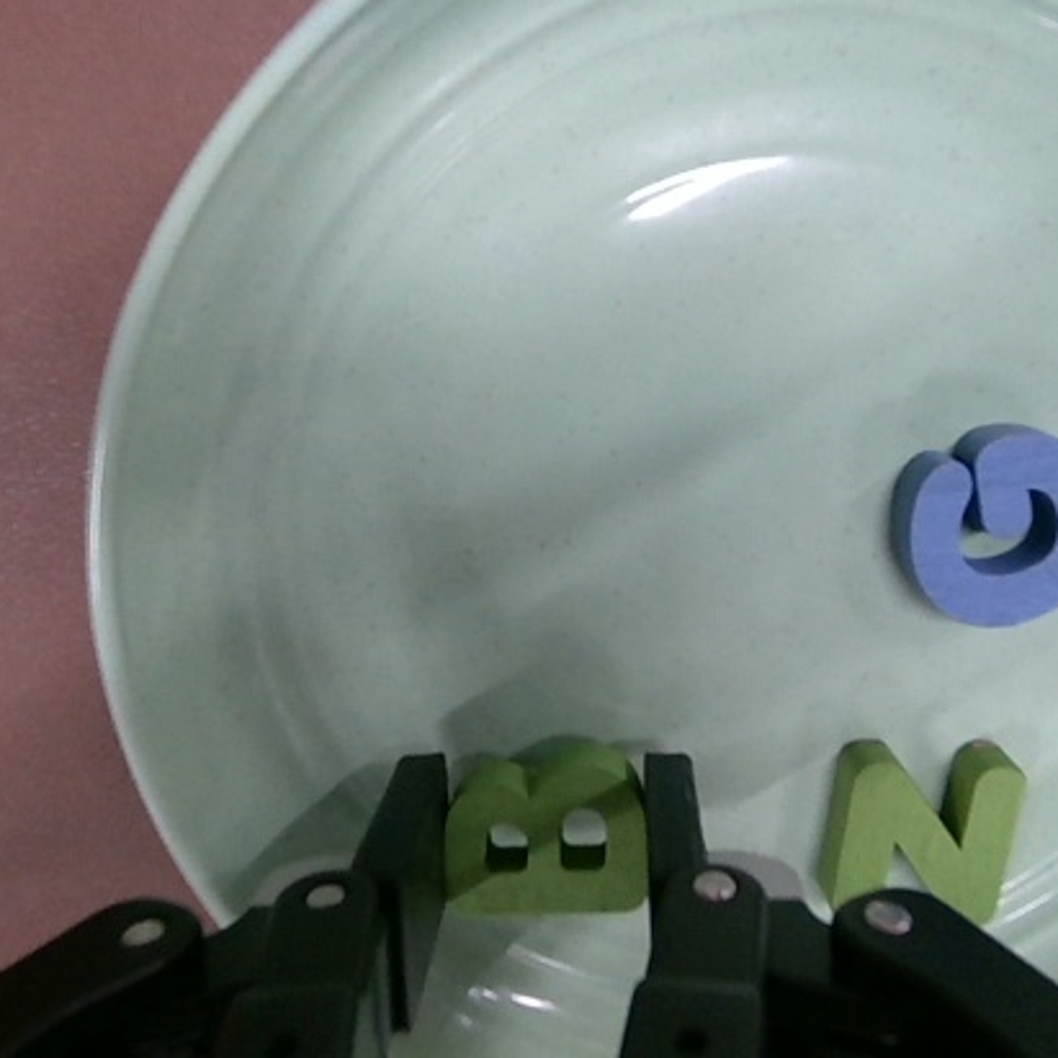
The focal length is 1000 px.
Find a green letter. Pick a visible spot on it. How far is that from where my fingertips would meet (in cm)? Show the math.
Where the fingertips would meet: at (542, 807), depth ≈ 16.4 cm
Green letter: at (958, 845), depth ≈ 16.4 cm
Ahead = object depth − fingertip depth = 16.4 − 16.4 = 0.0 cm
Right of the fingertips ≈ 6.9 cm
Down from the fingertips ≈ 0.7 cm
Distance = √(ahead² + right² + down²) = √(0.0² + 6.9² + 0.7²) = 6.9 cm
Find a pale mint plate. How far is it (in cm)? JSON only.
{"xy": [724, 168], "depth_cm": 14.1}
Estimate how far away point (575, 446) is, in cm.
14.9
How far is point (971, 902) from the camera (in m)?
0.17
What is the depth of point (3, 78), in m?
0.14
